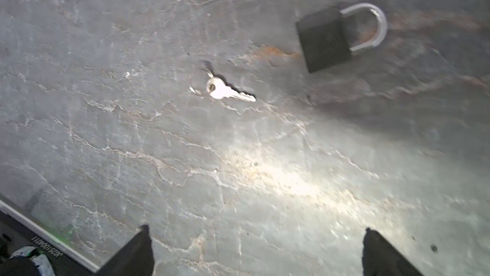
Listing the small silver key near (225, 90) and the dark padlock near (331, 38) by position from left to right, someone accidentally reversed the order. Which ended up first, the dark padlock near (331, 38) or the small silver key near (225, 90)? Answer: The dark padlock.
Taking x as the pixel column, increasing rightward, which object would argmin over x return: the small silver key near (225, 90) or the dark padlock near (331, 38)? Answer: The small silver key.
